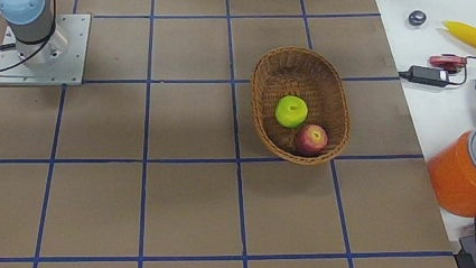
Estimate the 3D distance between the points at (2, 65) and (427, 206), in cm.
118.9
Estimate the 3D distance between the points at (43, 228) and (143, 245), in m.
0.244
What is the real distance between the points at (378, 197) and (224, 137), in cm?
40.3
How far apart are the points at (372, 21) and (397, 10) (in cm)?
19.0
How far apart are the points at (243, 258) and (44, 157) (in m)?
0.557
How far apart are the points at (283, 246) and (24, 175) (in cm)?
66.2
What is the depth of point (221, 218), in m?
0.993
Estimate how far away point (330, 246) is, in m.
0.956
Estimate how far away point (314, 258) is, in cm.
94.5
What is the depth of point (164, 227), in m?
0.982
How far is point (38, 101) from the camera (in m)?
1.153
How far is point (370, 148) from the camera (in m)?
1.076
